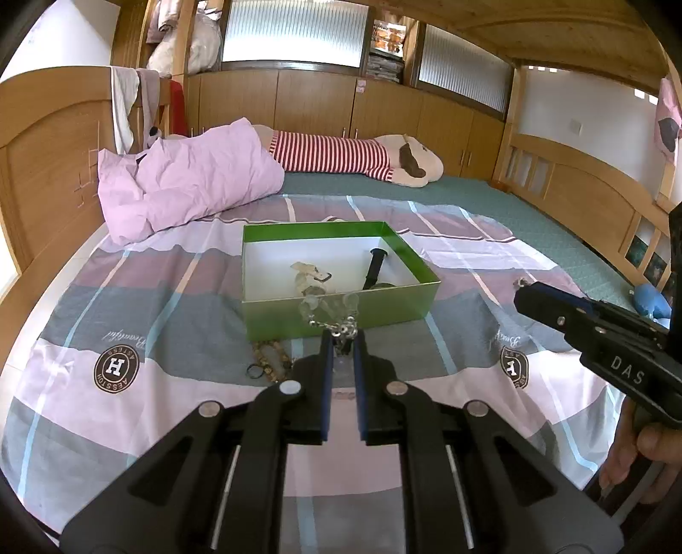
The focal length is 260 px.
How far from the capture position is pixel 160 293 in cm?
34.1

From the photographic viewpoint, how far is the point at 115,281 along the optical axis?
36.0 cm

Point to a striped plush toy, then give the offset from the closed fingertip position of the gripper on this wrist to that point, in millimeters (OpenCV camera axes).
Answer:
[354, 156], offset (58, -523, 913)

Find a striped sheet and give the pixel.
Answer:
(128, 409)

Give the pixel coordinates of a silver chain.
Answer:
(345, 329)

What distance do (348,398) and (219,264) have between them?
0.33 metres

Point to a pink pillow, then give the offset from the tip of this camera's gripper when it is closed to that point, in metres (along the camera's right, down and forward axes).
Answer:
(183,179), offset (-0.390, -0.261, 0.409)

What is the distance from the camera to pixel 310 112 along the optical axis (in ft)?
3.61

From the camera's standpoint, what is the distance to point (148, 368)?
0.769 ft

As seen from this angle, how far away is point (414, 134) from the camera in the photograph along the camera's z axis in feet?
4.15

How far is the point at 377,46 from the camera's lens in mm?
1122

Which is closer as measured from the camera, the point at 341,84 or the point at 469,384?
the point at 469,384

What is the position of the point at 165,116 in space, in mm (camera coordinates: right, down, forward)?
(-749, -657, 787)

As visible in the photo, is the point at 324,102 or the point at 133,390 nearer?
the point at 133,390

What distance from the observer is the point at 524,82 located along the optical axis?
41.07 inches

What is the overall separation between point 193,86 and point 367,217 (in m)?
1.07

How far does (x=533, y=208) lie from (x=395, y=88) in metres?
1.04

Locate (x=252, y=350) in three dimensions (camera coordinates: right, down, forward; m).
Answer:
(-0.114, 0.103, 0.313)

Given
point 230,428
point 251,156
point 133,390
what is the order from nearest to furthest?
point 230,428 < point 133,390 < point 251,156

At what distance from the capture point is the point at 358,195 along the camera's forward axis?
2.808ft

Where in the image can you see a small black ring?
[255, 372]

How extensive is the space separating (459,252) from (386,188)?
0.48 m
